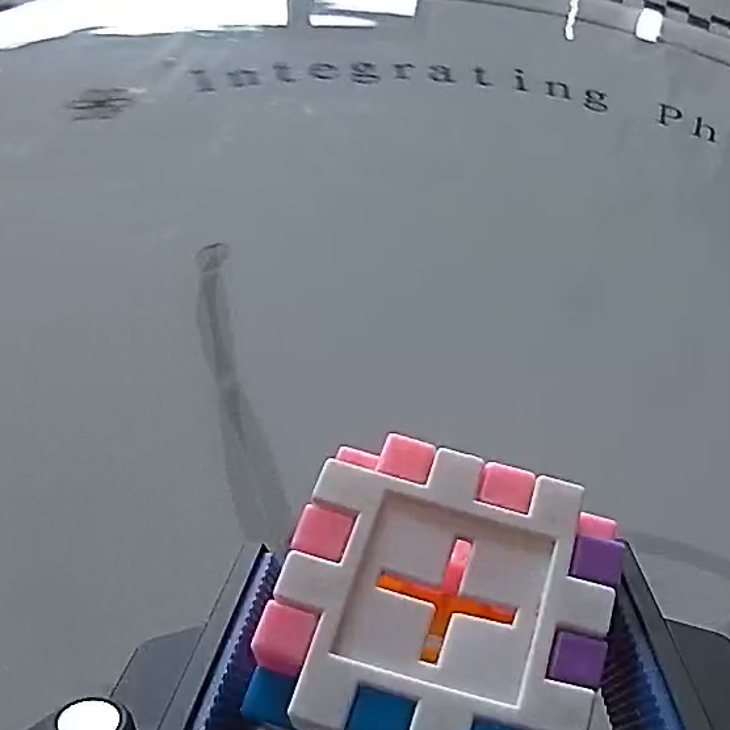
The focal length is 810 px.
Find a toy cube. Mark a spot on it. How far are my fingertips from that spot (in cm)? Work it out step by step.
Where the fingertips would meet: pixel (438, 598), depth ~ 13.1 cm
Toy cube: pixel (429, 649), depth ~ 7.7 cm
Ahead = object depth - fingertip depth = 7.7 - 13.1 = -5.4 cm
Right of the fingertips ~ -0.1 cm
Down from the fingertips ~ -0.9 cm
Distance = sqrt(ahead**2 + right**2 + down**2) = sqrt((-5.4)**2 + (-0.1)**2 + (-0.9)**2) = 5.5 cm
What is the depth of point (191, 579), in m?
0.164
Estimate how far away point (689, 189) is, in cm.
27.6
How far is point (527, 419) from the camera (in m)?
0.203
